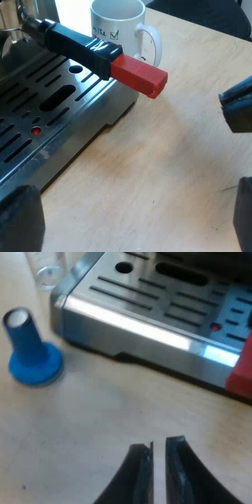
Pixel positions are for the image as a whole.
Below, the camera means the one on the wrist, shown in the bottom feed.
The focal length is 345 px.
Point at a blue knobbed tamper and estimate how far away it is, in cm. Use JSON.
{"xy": [29, 353], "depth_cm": 31.8}
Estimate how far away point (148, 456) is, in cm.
10.3
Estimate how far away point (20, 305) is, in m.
0.401
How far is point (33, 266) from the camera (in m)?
0.393
